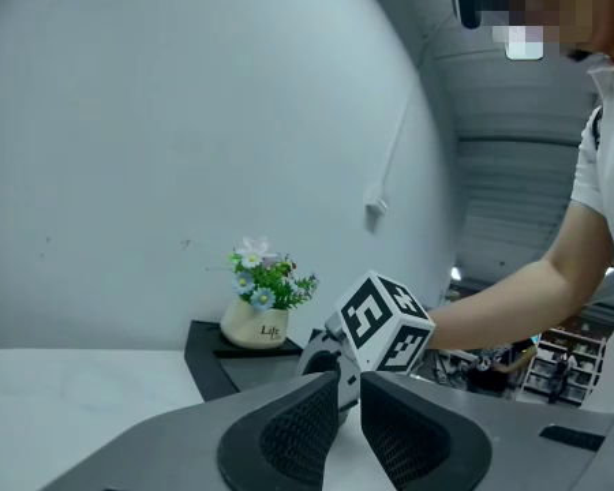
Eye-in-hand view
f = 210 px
distance from camera to the point at (178, 134): 341 millimetres
distance from camera to the point at (198, 186): 382 millimetres
distance from camera to the point at (257, 120): 433 millimetres
distance from camera to the point at (360, 198): 698 millimetres
distance from camera to the point at (183, 268): 380 millimetres
distance from camera to the point at (191, 398): 256 millimetres
lens-to-point at (303, 295) distance: 393 millimetres
